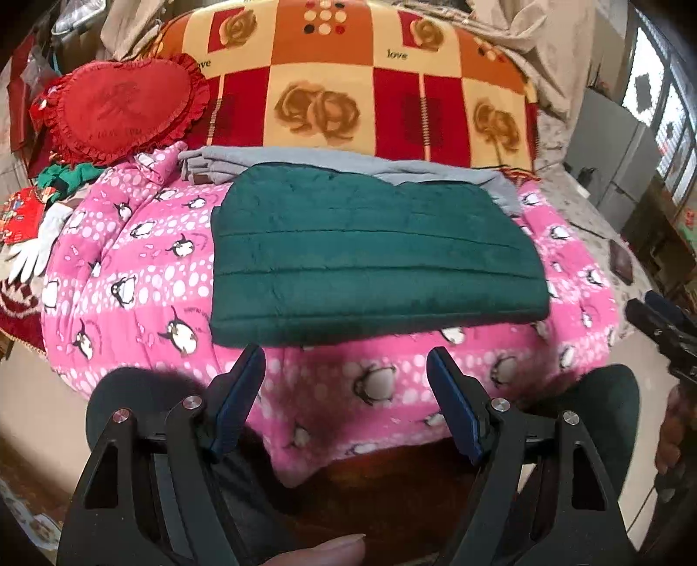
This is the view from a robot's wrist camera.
Relative to the camera, the spot at pixel x=397, y=496 sits at a depth of 499 mm.
Ranking the spot at pixel x=181, y=374 and the spot at pixel x=528, y=292 by depth, the farther comes out as the spot at pixel x=528, y=292.
The camera's distance to the spot at pixel x=462, y=230 comes out to 309 mm.
